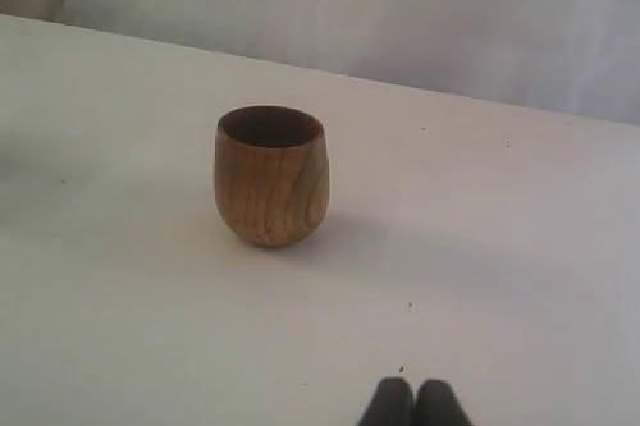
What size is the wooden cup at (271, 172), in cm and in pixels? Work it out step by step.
True size ≈ 9.4 cm
Opposite edges: (271, 106), (271, 246)
Size in pixels = 246 - 106 = 140 px
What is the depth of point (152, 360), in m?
0.340
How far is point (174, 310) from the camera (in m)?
0.374
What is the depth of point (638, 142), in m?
0.662
